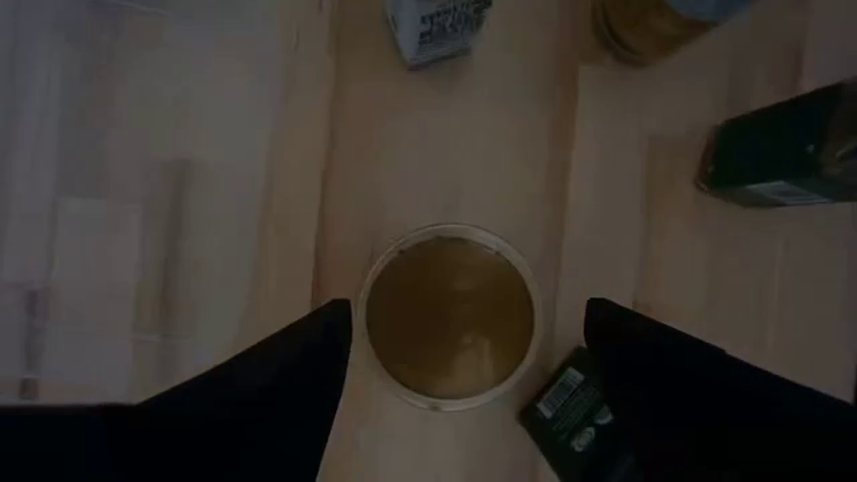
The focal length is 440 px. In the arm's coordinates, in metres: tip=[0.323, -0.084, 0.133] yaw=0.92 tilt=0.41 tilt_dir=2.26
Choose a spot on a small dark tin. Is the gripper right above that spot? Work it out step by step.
Small dark tin: at (576, 407)
Going straight down, the gripper lands at: (453, 309)
Offset right in the image ≈ 0.072 m
Offset up in the image ≈ -0.056 m
Image right, in the arm's axes = (cos(yaw), sin(yaw)) = (cos(0.92), sin(0.92)) = (0.606, 0.796)
Image up, in the arm's axes = (-sin(yaw), cos(yaw)) = (-0.796, 0.606)
Move = offset right * image right + offset up * image up = 0.072 * (0.606, 0.796) + (-0.056) * (-0.796, 0.606) = (0.088, 0.023) m
New position = tip + move = (0.323, -0.084) + (0.088, 0.023) = (0.411, -0.061) m
Distance to move = sqrt(0.088^2 + 0.023^2) = 0.091 m
Lined up (within 0.02 m)? 0.091 >= 0.02, so no
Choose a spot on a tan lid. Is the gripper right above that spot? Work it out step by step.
Tan lid: at (449, 315)
Going straight down, the gripper lands at: (453, 309)
Offset right in the image ≈ -0.001 m
Offset up in the image ≈ -0.002 m
Image right, in the arm's axes = (cos(yaw), sin(yaw)) = (cos(0.92), sin(0.92)) = (0.606, 0.796)
Image up, in the arm's axes = (-sin(yaw), cos(yaw)) = (-0.796, 0.606)
Move = offset right * image right + offset up * image up = -0.001 * (0.606, 0.796) + (-0.002) * (-0.796, 0.606) = (0.001, -0.002) m
New position = tip + move = (0.323, -0.084) + (0.001, -0.002) = (0.324, -0.086) m
Distance to move = sqrt(0.001^2 + (-0.002)^2) = 0.002 m
Lined up (within 0.02 m)? 0.002 < 0.02, so yes
